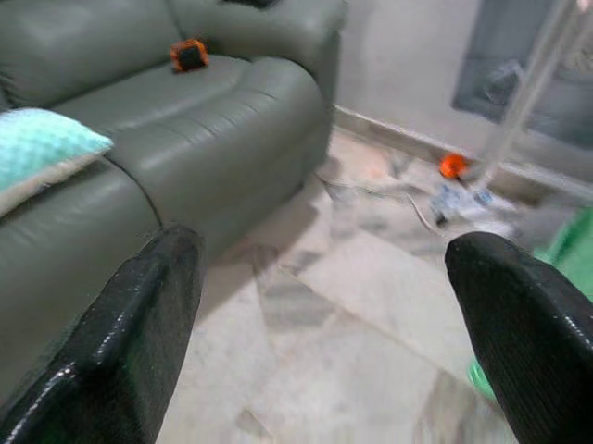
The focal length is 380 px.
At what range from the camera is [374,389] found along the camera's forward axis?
82.9cm

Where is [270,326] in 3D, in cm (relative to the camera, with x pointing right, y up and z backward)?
(-6.8, -27.8, -93.7)

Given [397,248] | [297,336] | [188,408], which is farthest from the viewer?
[397,248]

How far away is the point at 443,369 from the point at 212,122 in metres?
0.785

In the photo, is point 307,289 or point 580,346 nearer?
point 580,346

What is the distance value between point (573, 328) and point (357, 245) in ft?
3.620

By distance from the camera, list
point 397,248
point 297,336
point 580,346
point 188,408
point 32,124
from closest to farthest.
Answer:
point 580,346 → point 32,124 → point 188,408 → point 297,336 → point 397,248

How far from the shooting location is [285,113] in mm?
929

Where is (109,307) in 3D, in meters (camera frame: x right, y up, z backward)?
(-0.032, -0.015, -0.062)

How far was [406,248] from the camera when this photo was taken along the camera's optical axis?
3.758ft

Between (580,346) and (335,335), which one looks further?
(335,335)

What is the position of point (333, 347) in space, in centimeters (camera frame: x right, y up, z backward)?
(8.8, -31.6, -89.9)

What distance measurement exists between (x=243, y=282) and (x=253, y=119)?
44.5cm

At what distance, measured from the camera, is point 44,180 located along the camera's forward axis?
0.612 meters

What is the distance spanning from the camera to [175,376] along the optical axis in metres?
0.080

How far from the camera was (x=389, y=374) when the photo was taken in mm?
854

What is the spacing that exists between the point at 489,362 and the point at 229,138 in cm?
81.6

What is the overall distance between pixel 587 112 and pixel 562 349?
1.254 metres

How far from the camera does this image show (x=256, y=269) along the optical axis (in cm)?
107.3

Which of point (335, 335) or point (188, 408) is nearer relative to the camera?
point (188, 408)

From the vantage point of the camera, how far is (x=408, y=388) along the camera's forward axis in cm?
83.4

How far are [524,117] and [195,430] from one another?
1173 millimetres

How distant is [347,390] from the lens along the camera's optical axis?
826 millimetres
